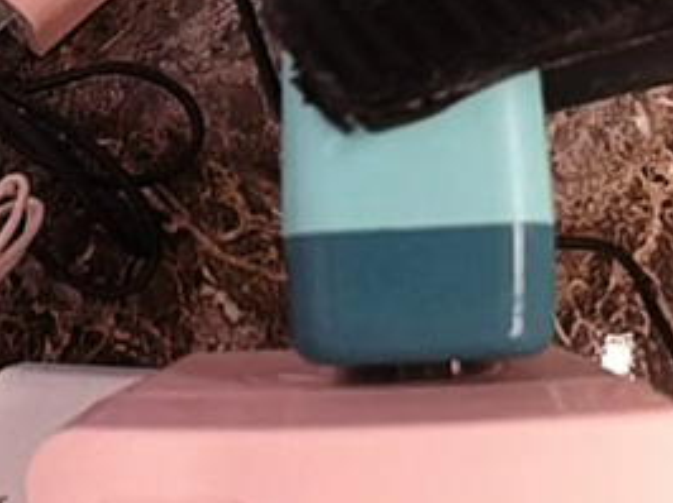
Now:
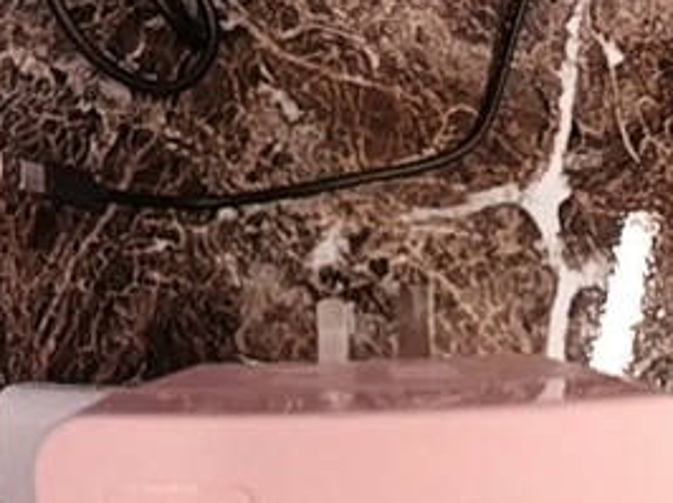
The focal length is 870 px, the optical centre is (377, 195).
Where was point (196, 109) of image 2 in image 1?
[142, 312]
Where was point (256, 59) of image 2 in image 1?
[199, 261]
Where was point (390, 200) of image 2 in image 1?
hidden
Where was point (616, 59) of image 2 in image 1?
hidden
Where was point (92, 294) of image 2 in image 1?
hidden
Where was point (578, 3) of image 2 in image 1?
hidden
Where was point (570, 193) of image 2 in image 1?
hidden
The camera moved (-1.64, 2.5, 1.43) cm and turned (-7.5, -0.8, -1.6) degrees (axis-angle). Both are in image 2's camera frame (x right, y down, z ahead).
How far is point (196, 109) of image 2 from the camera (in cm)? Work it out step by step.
In image 1: (142, 312)
Lens distortion: too large to triangulate
Depth by eye ≈ 25.2 cm
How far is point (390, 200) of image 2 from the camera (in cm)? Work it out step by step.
In image 1: hidden, so can't triangulate
Depth by eye ≈ 25.1 cm
